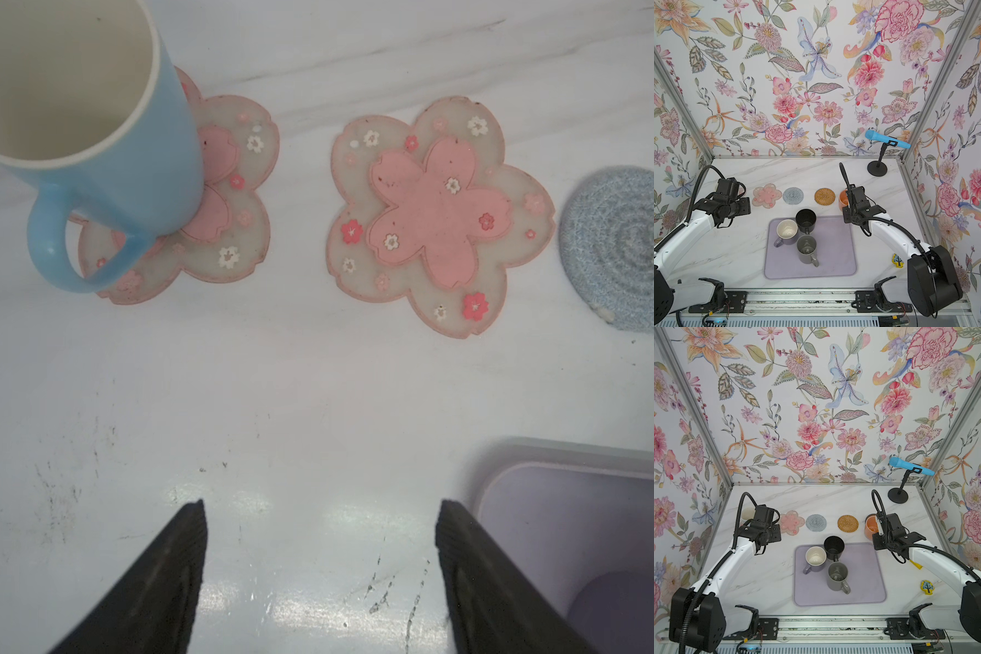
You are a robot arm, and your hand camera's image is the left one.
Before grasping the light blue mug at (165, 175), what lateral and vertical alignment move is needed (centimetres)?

Left by 7.5 cm, up by 6.4 cm.

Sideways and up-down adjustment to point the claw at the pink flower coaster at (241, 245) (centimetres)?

Left by 5.3 cm, up by 1.7 cm.

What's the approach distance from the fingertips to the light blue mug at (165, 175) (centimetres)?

12.3 cm.

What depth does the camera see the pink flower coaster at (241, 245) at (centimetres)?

23.9 cm.

